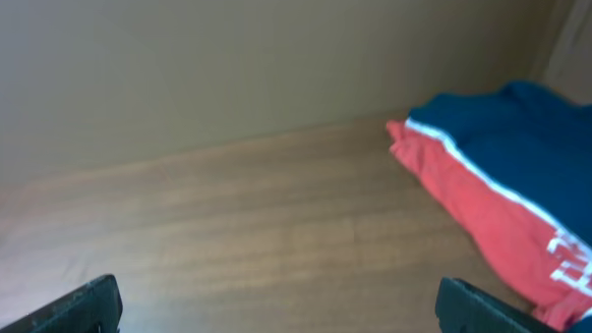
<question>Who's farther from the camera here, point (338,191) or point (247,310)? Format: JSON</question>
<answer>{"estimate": "point (338,191)"}</answer>
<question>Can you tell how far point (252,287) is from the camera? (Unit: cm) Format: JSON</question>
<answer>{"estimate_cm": 45.0}</answer>
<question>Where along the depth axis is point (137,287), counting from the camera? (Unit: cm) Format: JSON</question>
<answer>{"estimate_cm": 48.0}</answer>
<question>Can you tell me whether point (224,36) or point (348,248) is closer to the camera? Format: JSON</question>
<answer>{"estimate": "point (348,248)"}</answer>
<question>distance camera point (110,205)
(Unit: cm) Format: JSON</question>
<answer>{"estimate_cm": 65.3}</answer>
